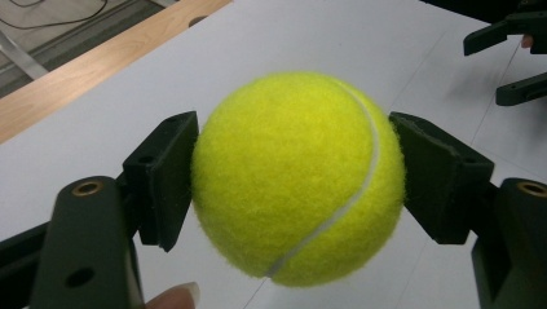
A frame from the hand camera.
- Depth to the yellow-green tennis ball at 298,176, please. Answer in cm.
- About 7.7 cm
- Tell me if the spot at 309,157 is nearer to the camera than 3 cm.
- No
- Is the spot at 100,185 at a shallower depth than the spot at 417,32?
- Yes
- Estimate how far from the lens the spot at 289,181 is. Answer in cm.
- About 7.7 cm
